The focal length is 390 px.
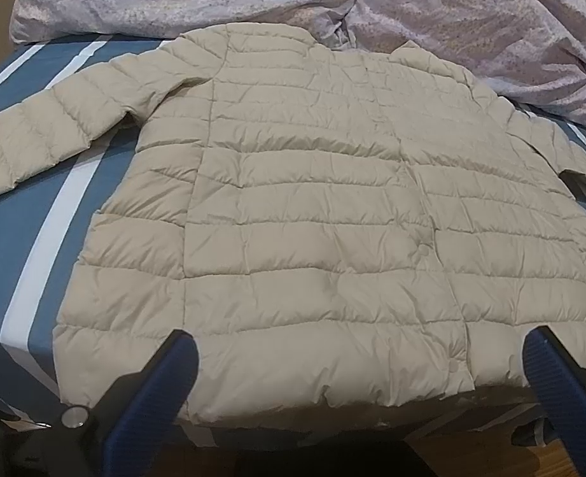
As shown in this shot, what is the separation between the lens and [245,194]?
32.9cm

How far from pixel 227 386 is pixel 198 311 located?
56 mm

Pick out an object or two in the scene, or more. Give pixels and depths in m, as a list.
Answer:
- beige quilted puffer jacket (352, 216): 0.324 m

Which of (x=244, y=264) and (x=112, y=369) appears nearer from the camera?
(x=112, y=369)

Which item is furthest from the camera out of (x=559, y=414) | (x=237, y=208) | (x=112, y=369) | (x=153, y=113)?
(x=153, y=113)

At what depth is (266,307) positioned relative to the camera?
257 mm

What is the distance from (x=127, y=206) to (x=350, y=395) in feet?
0.710

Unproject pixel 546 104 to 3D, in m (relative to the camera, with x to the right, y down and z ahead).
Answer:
(0.494, -0.269, 0.624)

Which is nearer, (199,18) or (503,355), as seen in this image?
(503,355)

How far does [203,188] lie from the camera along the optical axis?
0.323 m

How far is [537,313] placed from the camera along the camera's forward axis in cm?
28.1

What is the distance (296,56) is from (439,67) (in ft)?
0.827

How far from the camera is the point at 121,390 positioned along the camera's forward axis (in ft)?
0.270

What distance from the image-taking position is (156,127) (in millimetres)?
368

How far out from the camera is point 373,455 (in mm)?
464

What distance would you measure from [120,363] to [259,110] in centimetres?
29.4

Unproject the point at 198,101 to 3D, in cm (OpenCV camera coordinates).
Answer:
(-10.9, -14.9, 40.9)

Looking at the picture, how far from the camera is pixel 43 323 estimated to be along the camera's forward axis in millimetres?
244
